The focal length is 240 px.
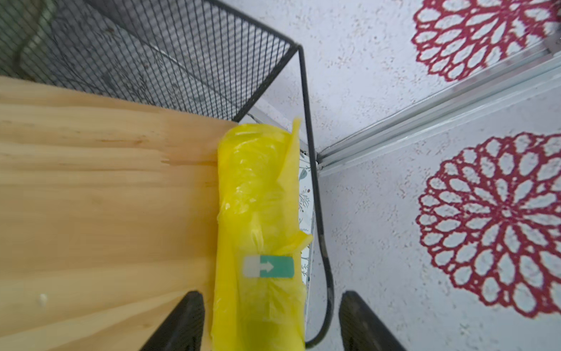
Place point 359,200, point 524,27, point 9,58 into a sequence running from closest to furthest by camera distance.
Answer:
point 9,58 < point 524,27 < point 359,200

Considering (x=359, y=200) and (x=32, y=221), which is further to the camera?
(x=359, y=200)

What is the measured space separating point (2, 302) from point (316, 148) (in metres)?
0.53

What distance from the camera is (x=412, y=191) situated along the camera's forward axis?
40.6cm

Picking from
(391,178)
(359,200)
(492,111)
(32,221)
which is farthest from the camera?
(359,200)

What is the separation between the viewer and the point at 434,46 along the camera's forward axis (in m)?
0.35

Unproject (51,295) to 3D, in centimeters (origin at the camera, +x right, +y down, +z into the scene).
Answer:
(-10.7, 5.2, 10.8)

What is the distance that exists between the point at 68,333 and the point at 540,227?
1.367 ft

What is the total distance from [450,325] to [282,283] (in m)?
0.29

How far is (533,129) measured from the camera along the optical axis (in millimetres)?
310

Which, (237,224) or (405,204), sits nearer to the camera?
(237,224)

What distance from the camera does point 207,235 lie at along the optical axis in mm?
162

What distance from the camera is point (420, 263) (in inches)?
13.97

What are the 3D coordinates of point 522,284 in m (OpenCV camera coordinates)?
(0.259, 0.109, 0.269)

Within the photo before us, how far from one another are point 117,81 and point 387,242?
462mm

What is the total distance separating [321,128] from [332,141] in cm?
4.7

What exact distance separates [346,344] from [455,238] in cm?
32.0

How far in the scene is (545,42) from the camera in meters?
0.31

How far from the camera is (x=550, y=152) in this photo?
28.9 cm

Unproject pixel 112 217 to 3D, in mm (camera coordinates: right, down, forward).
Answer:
(-94, 22, 130)

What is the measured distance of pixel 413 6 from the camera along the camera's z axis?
311 millimetres

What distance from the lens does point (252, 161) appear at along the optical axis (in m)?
0.15

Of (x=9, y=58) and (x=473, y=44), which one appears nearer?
(x=9, y=58)
